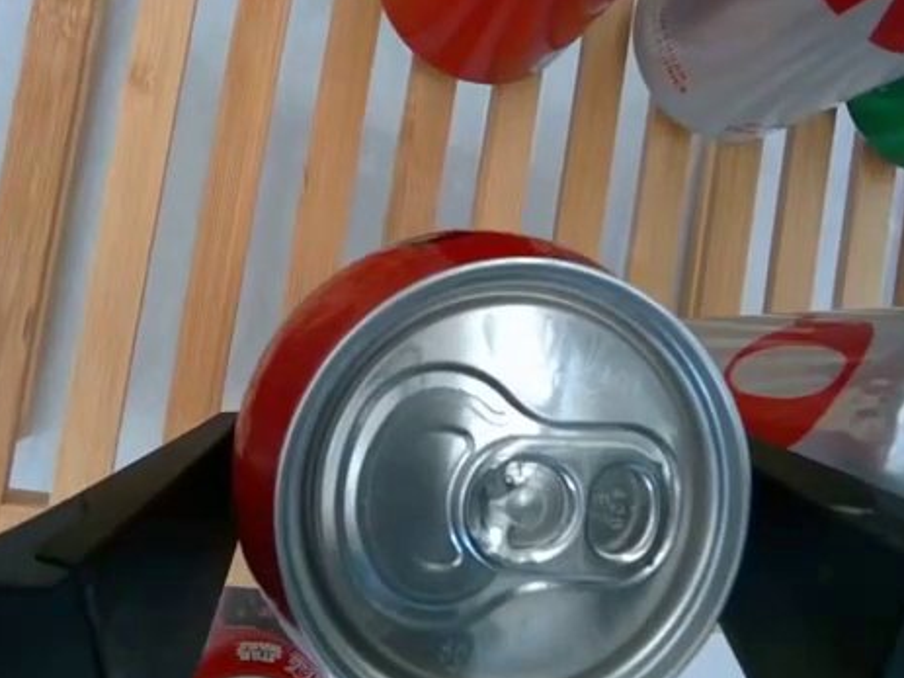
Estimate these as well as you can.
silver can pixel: (903,389)
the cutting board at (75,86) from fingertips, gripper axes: Not in the image
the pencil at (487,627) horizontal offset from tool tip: Not in the image
